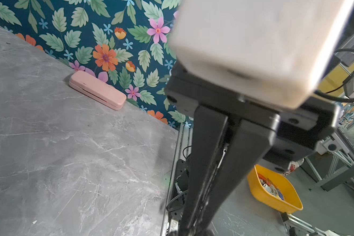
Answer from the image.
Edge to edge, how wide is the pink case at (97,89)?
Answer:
approximately 6.7 centimetres
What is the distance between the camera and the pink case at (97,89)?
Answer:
approximately 57.3 centimetres
